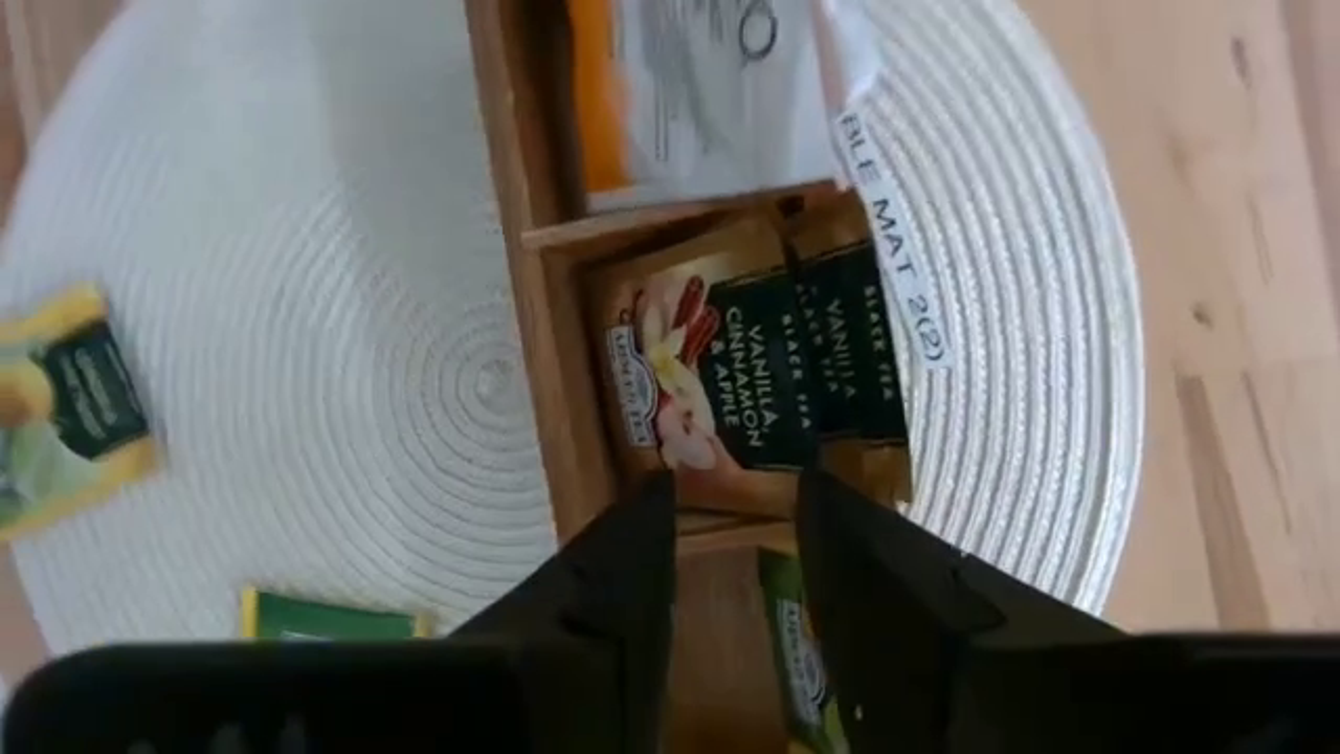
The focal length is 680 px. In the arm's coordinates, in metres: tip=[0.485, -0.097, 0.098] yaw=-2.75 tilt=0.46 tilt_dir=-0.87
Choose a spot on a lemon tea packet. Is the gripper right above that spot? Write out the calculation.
Lemon tea packet: pixel (285, 618)
Spot straight below the gripper: (760, 474)
Gap right in the picture ≈ -0.155 m
Gap up in the picture ≈ -0.052 m
Picture right, in the arm's axes = (cos(yaw), sin(yaw)) = (cos(-2.75), sin(-2.75)) = (-0.924, -0.382)
Picture up, in the arm's axes = (-sin(yaw), cos(yaw)) = (0.382, -0.924)
Move = gap right × picture right + gap up × picture up = -0.155 × (-0.924, -0.382) + (-0.052) × (0.382, -0.924) = (0.123, 0.107) m
Goal = tip + move = (0.485, -0.097) + (0.123, 0.107) = (0.608, 0.010) m
Length of the move = √(0.123² + 0.107²) = 0.163 m
Lined up (within 0.02 m)? 0.163 ≥ 0.02, so no
